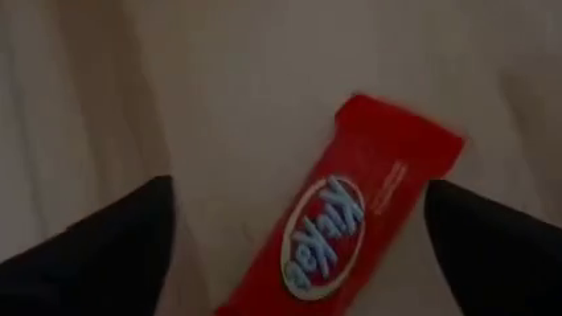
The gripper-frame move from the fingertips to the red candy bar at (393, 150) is 2.5cm right, 0.5cm up and 2.1cm forward.
